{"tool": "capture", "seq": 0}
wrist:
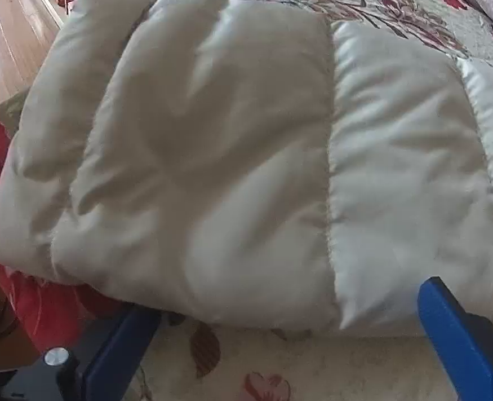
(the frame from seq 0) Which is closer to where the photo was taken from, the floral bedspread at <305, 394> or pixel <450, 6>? the floral bedspread at <305, 394>
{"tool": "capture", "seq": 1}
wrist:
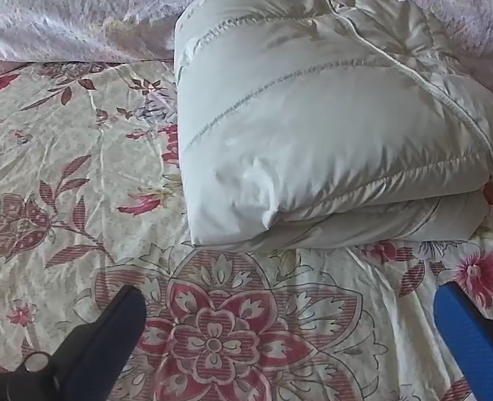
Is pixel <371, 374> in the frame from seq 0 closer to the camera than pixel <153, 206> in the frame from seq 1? yes
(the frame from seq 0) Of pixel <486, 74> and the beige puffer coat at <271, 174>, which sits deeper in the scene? pixel <486, 74>
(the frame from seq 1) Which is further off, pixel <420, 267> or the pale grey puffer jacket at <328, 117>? pixel <420, 267>
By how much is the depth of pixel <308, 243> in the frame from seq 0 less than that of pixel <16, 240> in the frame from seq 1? 12.8 centimetres
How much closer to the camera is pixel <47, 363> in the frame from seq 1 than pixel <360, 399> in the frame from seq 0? 5.4 centimetres
